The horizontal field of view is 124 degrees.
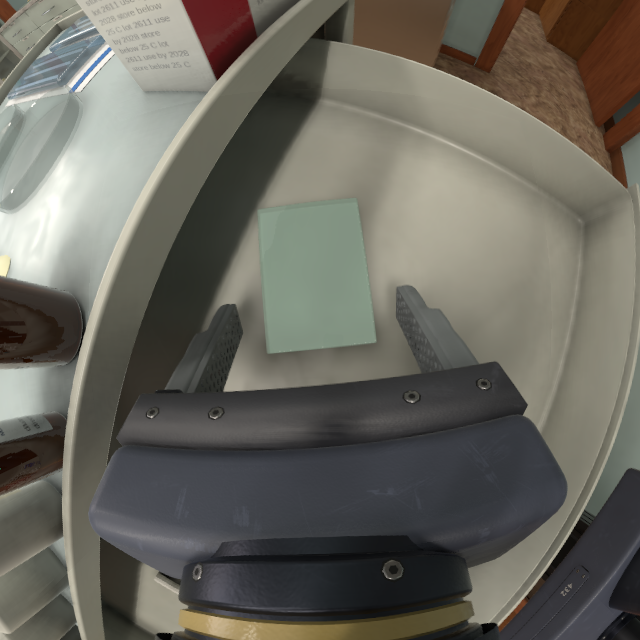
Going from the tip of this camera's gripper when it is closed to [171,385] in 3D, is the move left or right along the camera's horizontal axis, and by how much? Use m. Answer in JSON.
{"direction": "left", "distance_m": 0.055}

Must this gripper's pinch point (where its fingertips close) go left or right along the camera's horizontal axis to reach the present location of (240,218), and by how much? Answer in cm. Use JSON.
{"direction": "left", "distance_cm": 5.7}

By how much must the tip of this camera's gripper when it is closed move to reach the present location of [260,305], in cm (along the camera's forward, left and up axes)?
(3.4, 3.9, 0.4)

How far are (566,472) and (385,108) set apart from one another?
12.08 inches

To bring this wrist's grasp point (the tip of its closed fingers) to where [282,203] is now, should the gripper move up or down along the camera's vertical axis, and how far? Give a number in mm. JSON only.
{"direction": "up", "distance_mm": 79}

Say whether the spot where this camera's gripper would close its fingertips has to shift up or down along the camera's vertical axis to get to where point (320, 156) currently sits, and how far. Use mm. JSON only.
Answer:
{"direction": "up", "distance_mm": 121}

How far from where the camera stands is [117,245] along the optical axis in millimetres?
78

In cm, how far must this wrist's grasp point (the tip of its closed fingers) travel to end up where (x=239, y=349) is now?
6.7

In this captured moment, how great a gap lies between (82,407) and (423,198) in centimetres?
23.6

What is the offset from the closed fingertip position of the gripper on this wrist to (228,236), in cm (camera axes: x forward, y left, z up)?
(3.9, 6.5, 5.5)

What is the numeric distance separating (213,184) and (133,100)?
0.340 ft

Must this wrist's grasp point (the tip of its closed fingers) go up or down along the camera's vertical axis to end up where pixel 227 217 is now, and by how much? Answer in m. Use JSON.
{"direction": "up", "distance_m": 0.071}

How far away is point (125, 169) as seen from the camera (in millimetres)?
101

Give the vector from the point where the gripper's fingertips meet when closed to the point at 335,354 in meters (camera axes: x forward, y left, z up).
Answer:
(0.029, -0.012, -0.028)

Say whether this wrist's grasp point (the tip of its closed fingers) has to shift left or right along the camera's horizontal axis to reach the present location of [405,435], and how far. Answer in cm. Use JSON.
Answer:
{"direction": "right", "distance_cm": 2.1}

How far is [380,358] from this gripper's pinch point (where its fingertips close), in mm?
59

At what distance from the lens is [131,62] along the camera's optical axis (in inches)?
3.18

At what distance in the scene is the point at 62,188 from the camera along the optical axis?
103 mm

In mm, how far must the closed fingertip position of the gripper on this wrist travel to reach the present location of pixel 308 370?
49

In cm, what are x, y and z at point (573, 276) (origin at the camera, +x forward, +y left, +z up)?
(18.8, -22.1, 3.8)
